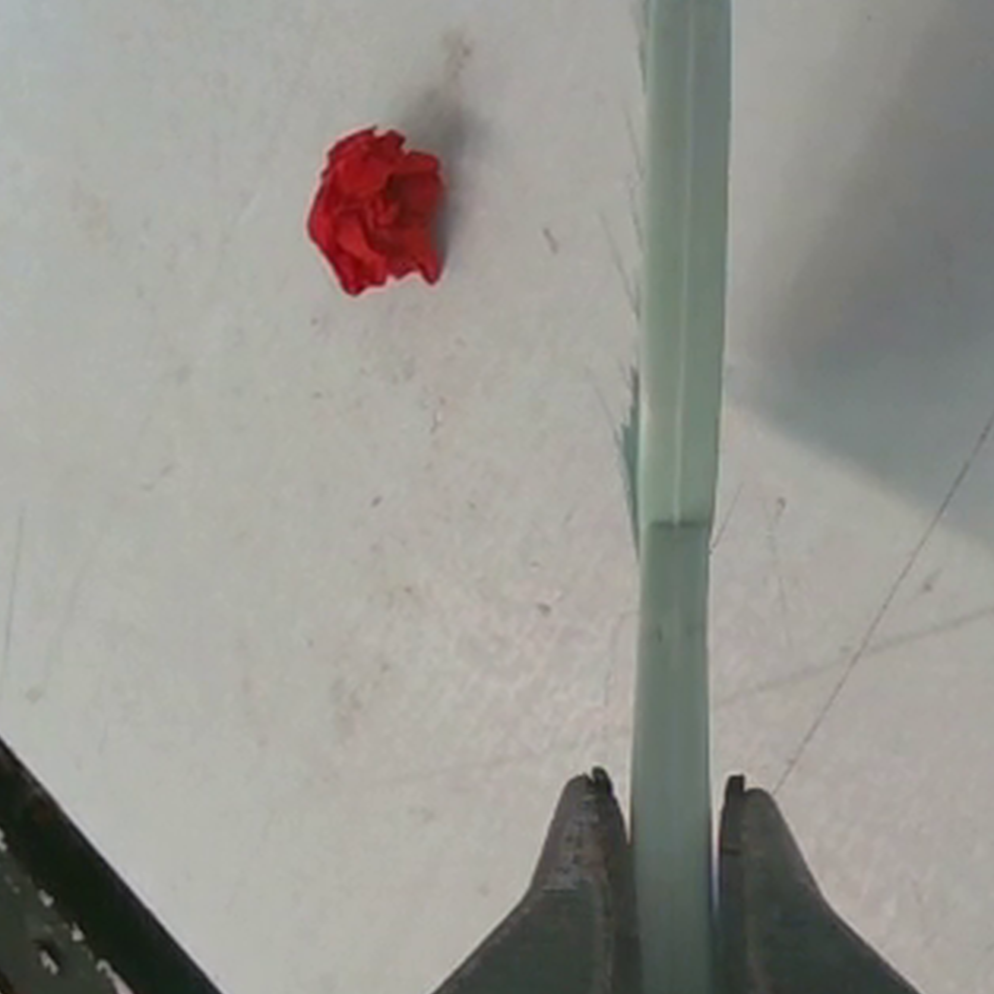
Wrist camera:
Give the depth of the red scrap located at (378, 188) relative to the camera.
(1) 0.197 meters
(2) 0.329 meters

(2)

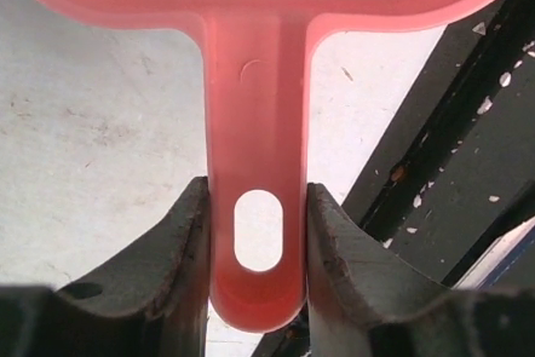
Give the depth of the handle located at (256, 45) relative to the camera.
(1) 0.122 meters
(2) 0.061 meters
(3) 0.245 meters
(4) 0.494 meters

(1)

